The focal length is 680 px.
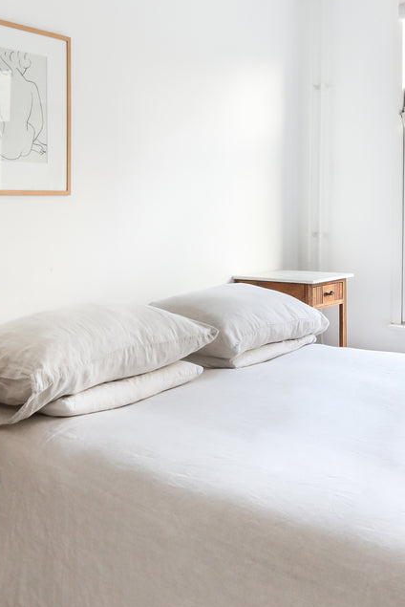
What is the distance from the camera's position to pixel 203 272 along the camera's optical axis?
119 inches

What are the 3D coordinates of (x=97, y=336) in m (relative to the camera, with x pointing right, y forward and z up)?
(-0.29, 1.89, -0.09)

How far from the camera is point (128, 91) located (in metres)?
2.53

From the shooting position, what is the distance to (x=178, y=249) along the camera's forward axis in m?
2.86

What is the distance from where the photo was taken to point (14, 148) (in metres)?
2.11

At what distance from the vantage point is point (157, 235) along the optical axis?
2736mm

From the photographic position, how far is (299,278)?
122 inches

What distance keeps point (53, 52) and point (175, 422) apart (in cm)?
130

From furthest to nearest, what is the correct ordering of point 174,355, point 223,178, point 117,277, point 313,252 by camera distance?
point 313,252, point 223,178, point 117,277, point 174,355

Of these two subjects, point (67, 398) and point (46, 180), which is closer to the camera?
point (67, 398)

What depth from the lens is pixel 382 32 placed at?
3332 mm

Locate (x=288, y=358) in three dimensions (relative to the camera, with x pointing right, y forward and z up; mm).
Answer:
(311, 2496, -196)

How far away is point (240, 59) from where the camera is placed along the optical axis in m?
3.14

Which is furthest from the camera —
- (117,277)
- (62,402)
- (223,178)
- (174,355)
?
(223,178)

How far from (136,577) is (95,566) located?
11 centimetres

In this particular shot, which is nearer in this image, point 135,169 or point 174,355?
point 174,355

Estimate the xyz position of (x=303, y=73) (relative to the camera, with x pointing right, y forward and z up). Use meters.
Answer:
(0.55, 3.61, 1.25)

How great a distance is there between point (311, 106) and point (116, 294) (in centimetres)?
172

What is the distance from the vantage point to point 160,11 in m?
2.65

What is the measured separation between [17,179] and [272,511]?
1.36 metres

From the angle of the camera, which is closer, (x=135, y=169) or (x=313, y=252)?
(x=135, y=169)

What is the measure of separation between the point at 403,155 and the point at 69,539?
101 inches

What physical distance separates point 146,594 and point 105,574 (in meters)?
0.11
